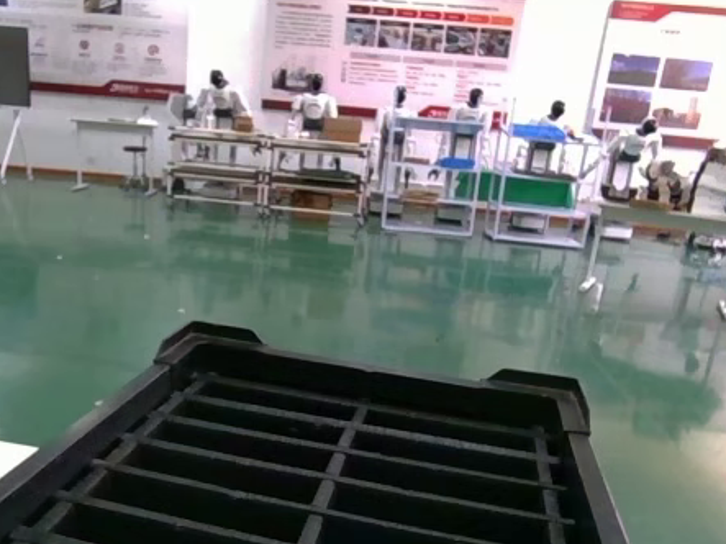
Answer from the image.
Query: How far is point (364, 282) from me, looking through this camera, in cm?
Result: Approx. 429 centimeters
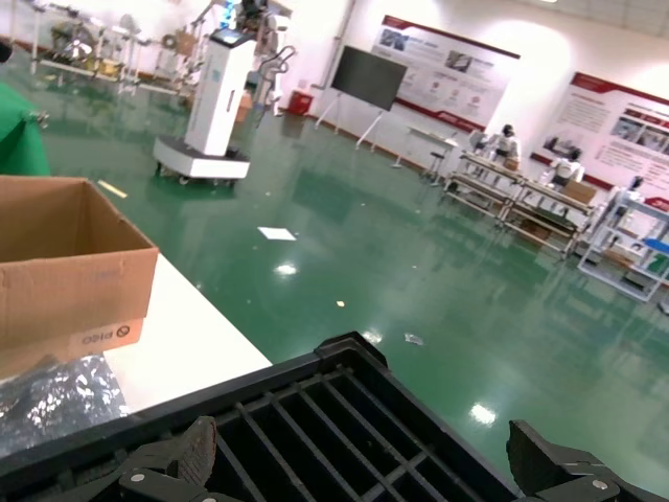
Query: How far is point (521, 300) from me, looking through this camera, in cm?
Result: Approx. 362 centimeters
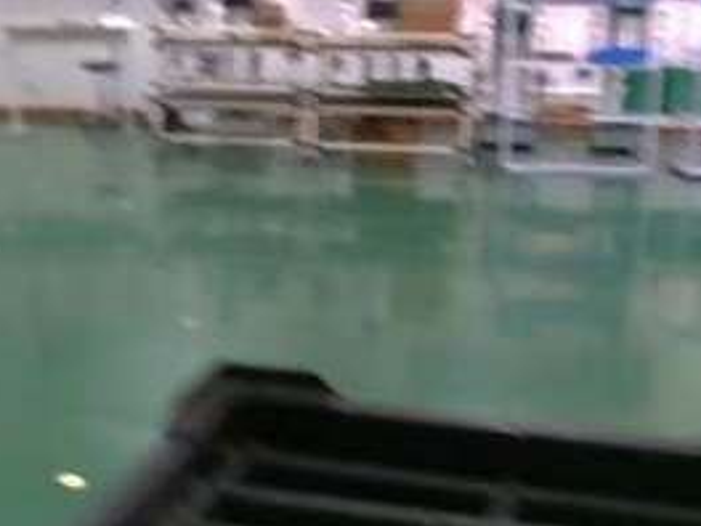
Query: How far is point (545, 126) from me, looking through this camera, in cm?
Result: Approx. 640 centimeters
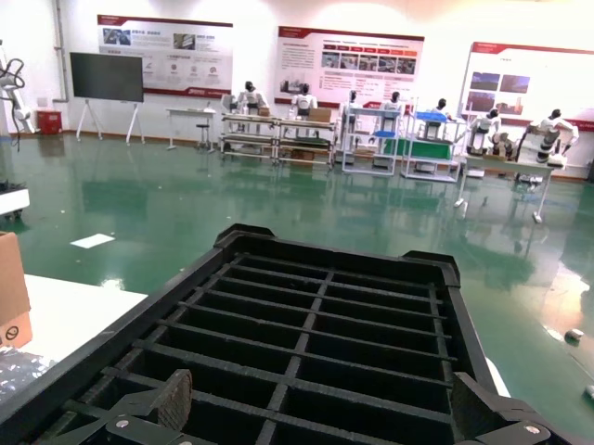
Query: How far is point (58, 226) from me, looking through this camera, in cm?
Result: Approx. 287 centimeters
